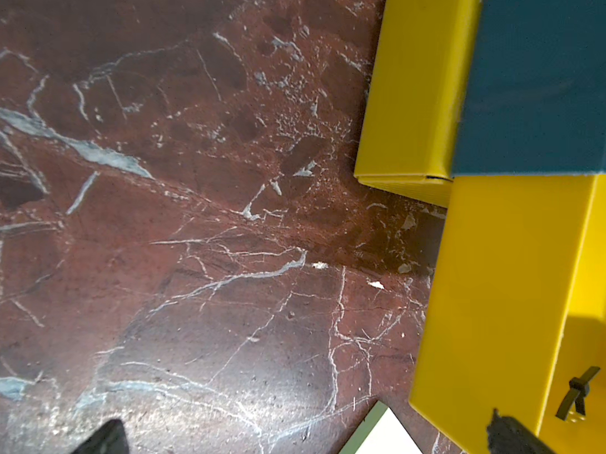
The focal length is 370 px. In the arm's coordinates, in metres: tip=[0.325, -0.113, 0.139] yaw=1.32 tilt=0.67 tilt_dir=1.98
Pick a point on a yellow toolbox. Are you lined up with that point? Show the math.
Yellow toolbox: pixel (519, 322)
Spot straight below the gripper: (186, 307)
Error right in the picture ~ 0.089 m
Error up in the picture ~ 0.012 m, after correcting for the viewing angle (in raw pixels, the point is below the landing spot)
Picture right, in the arm's axes = (cos(yaw), sin(yaw)) = (cos(1.32), sin(1.32)) = (0.248, 0.969)
Picture up, in the arm's axes = (-sin(yaw), cos(yaw)) = (-0.969, 0.248)
Move = error right * picture right + error up * picture up = 0.089 * (0.248, 0.969) + 0.012 * (-0.969, 0.248) = (0.010, 0.089) m
New position = tip + move = (0.325, -0.113) + (0.010, 0.089) = (0.335, -0.024) m
Distance to move = sqrt(0.010**2 + 0.089**2) = 0.090 m
Lined up (within 0.02 m)? 0.090 >= 0.02, so no
